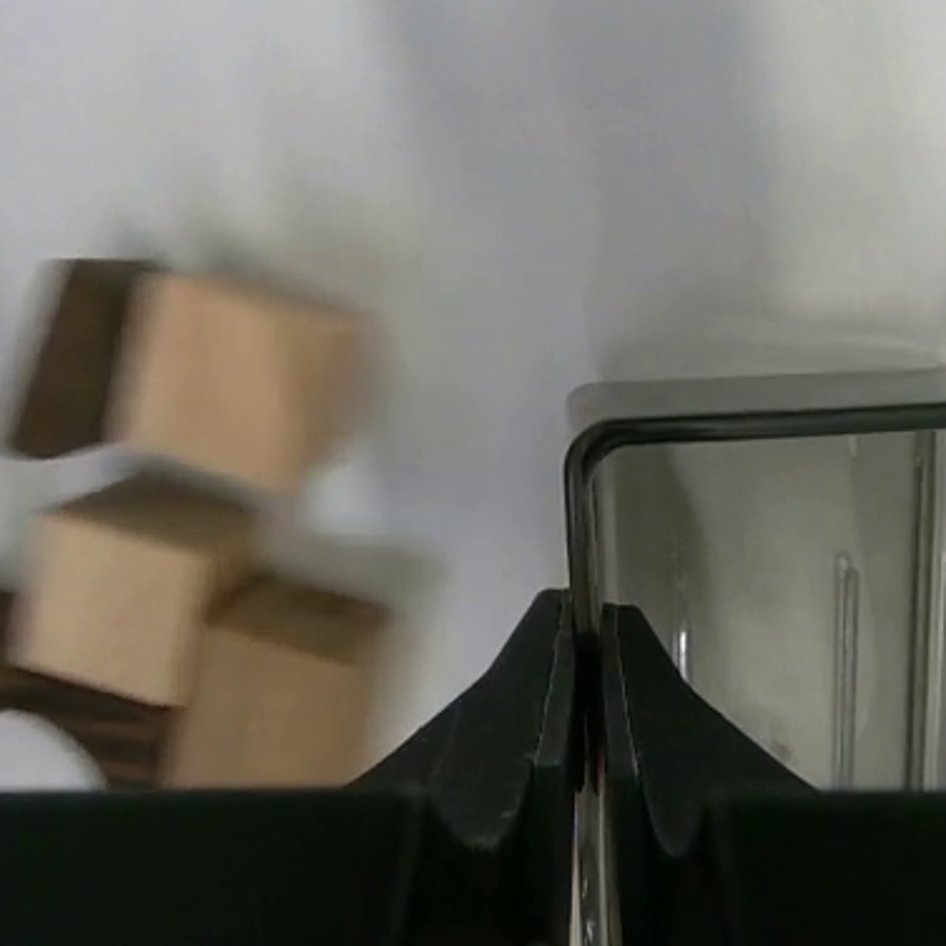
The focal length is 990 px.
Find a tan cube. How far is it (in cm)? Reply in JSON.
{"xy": [239, 372], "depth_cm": 15.5}
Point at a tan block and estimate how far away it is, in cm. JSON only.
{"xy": [134, 560], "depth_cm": 16.7}
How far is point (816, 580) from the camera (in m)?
0.182
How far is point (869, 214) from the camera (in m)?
0.176
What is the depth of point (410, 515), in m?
0.192
